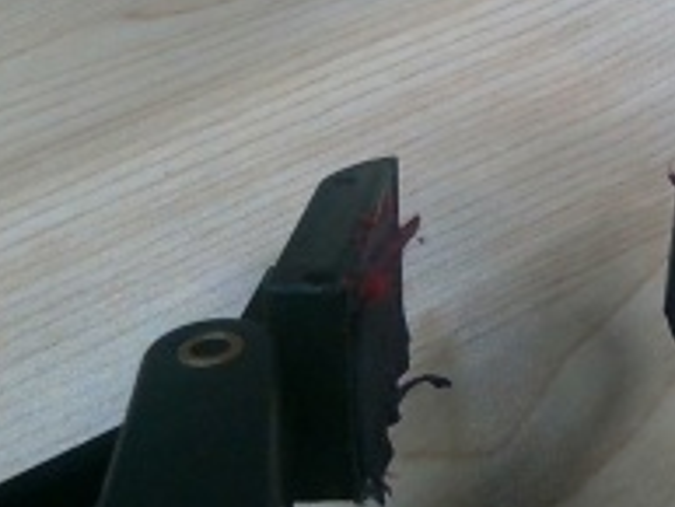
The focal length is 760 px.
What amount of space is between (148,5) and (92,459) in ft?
0.376

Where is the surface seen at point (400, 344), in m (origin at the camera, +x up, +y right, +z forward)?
(-0.012, 0.009, 0.106)

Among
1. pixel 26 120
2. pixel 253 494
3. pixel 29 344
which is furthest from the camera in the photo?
pixel 26 120

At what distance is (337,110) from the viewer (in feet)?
0.470

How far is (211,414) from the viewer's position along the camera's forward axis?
65mm

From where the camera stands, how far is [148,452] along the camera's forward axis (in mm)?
62

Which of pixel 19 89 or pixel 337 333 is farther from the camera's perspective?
pixel 19 89

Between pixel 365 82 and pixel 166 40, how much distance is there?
0.042 metres

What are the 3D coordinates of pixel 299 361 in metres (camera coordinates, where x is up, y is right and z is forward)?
(-0.010, -0.003, 0.077)

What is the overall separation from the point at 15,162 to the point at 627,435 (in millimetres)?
118

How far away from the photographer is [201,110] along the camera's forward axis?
148mm

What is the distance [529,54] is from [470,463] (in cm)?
7.7

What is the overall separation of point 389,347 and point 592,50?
3.22 inches

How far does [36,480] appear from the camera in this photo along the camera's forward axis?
71 mm

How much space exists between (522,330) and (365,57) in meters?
0.063

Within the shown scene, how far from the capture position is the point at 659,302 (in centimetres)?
11.7

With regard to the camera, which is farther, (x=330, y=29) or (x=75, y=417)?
(x=330, y=29)

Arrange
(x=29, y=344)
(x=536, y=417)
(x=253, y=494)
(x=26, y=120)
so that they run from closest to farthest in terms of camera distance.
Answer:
(x=253, y=494) < (x=536, y=417) < (x=29, y=344) < (x=26, y=120)

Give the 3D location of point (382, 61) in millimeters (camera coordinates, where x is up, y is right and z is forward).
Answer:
(37, 9, 147)

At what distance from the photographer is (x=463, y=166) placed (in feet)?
0.439

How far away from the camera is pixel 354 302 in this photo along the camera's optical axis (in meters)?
0.077

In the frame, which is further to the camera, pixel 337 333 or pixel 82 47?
pixel 82 47

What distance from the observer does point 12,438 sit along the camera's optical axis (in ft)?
0.419
